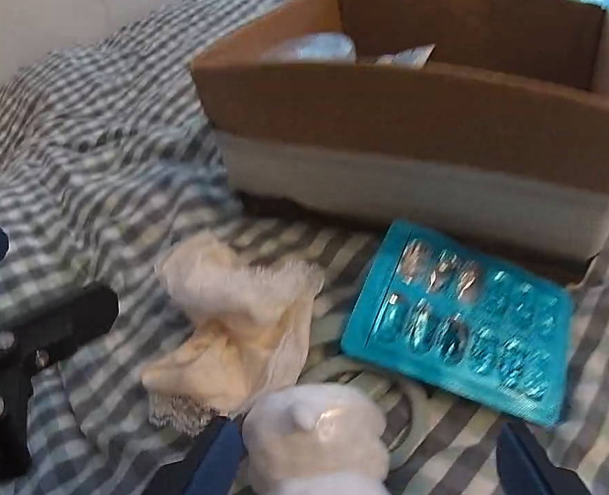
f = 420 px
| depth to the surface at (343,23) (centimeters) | 32.5 |
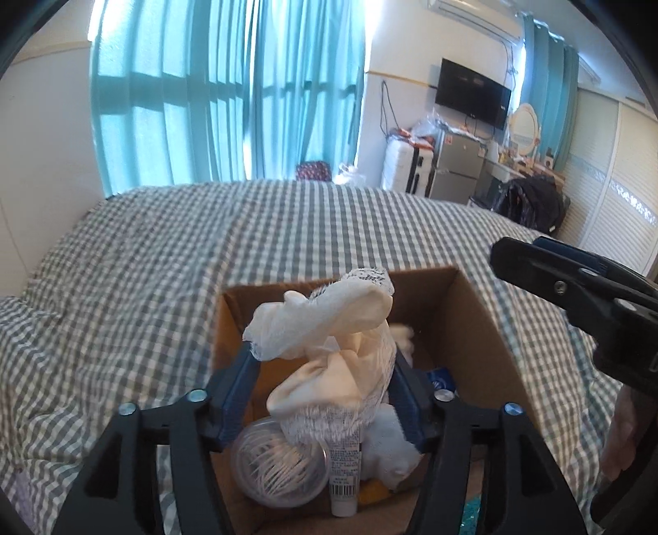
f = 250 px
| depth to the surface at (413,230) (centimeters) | 41.9 |
